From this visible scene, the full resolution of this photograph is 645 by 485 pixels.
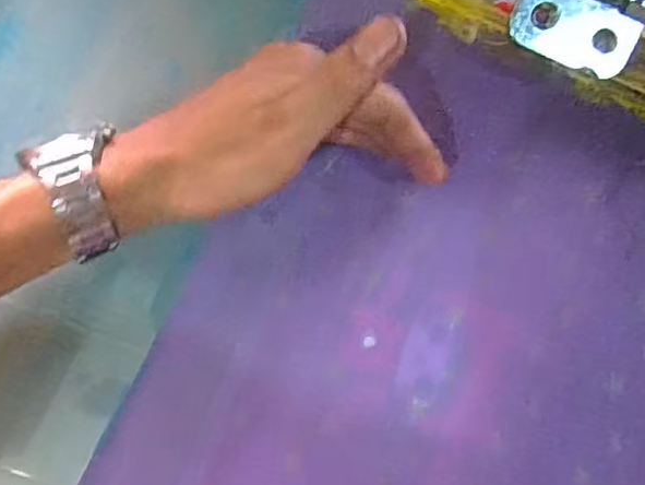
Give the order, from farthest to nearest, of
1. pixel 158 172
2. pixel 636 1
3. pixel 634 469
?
pixel 634 469, pixel 636 1, pixel 158 172

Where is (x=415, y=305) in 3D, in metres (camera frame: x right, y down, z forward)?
(0.048, 0.033, 0.328)

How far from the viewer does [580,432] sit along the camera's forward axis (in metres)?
0.335

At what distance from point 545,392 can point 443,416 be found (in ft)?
0.191

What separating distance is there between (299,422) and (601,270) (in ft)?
0.612

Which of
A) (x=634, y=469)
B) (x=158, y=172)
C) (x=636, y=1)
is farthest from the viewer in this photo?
(x=634, y=469)

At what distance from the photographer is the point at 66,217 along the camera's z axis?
0.240 meters

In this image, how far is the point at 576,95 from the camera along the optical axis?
13.94 inches

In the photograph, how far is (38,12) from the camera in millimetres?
309

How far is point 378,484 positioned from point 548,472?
91mm

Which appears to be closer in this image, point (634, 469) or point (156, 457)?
point (156, 457)

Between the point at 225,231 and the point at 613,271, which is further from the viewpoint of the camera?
the point at 613,271

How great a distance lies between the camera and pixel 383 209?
32.8 cm

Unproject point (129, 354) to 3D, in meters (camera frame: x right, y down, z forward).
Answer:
(-0.095, 0.055, 0.299)

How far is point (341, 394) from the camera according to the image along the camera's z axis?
31.5 cm

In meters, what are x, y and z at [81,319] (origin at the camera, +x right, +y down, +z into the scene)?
(-0.117, 0.037, 0.293)

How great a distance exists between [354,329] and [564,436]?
0.125 metres

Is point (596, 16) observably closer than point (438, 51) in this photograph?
Yes

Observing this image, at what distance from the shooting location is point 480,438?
32.3cm

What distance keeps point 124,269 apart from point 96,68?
4.11 inches

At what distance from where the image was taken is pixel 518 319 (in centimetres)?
33.9

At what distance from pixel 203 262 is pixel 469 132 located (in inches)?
6.27

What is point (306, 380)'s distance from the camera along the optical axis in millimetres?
314
